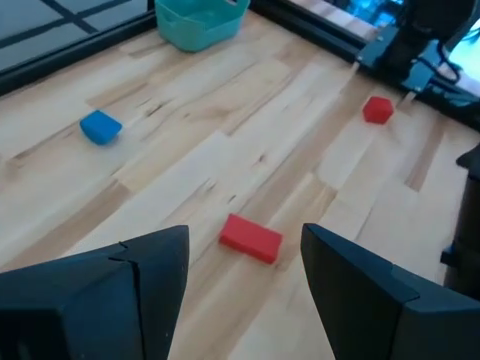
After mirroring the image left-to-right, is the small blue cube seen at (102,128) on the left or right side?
Right.
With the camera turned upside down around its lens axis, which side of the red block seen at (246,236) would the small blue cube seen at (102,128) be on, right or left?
Right.
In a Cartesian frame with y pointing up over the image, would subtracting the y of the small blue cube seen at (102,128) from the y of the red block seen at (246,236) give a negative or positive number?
Negative.
